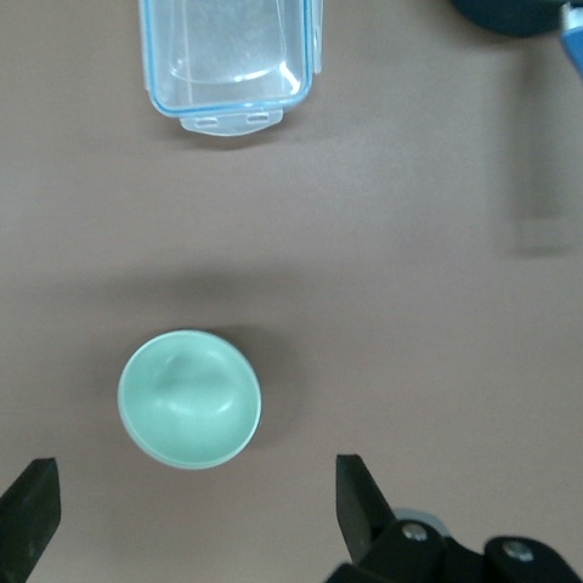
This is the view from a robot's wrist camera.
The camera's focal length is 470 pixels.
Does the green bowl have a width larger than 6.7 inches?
No.
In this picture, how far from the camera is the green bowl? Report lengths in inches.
18.9
